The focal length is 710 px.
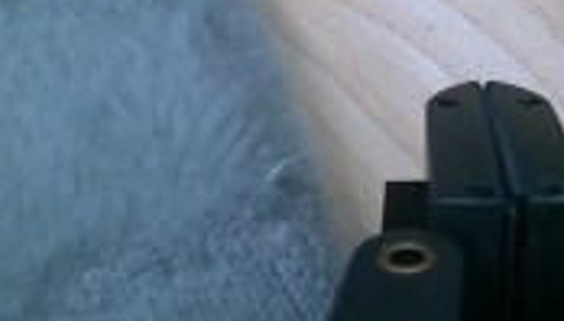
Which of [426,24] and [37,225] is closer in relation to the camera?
[37,225]

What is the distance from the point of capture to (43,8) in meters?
0.15

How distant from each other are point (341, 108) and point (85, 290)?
63mm

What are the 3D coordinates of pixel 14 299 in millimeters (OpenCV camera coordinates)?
(-39, 21, 119)

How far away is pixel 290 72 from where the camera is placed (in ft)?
0.52

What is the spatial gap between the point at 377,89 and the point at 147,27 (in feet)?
0.16

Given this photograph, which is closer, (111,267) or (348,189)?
(111,267)

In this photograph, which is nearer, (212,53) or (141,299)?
(141,299)

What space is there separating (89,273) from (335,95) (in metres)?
0.06

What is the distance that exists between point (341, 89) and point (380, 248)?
0.09m

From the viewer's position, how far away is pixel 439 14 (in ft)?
0.52

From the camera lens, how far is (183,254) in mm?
118

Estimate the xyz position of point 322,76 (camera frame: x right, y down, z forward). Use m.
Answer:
(0.009, -0.019, 0.156)

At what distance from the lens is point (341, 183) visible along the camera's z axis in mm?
146

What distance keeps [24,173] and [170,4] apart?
0.04 metres

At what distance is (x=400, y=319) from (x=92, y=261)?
71 mm

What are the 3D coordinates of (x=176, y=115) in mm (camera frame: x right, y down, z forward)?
(-18, -8, 132)

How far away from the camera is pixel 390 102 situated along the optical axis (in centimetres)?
15.1

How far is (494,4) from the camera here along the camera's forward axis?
0.15 m

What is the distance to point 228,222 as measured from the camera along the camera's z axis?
11.9 centimetres

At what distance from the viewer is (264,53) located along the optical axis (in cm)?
14.4
